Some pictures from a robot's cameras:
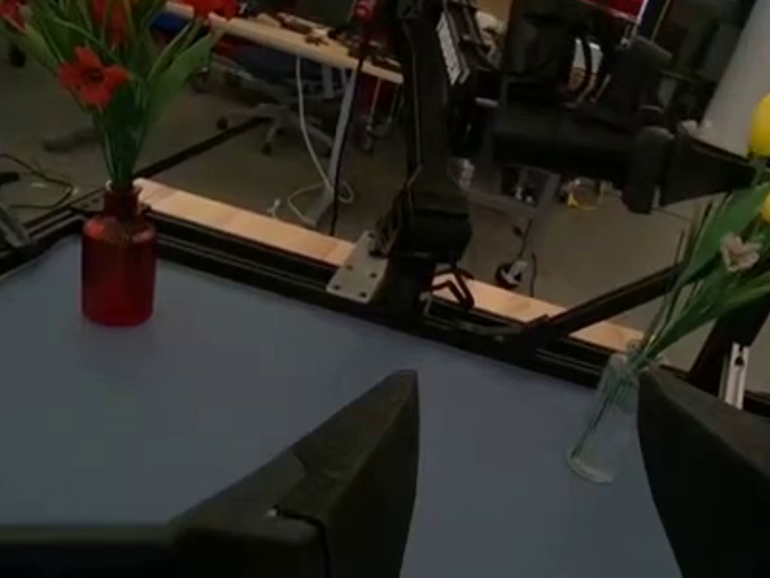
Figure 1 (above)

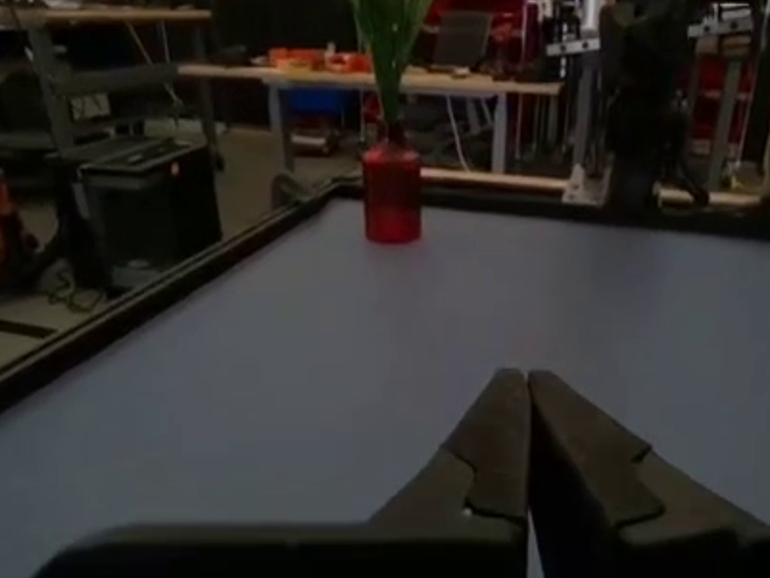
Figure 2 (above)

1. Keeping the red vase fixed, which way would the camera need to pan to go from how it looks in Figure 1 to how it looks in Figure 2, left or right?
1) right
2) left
2) left
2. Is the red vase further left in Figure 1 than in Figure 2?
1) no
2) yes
2) yes
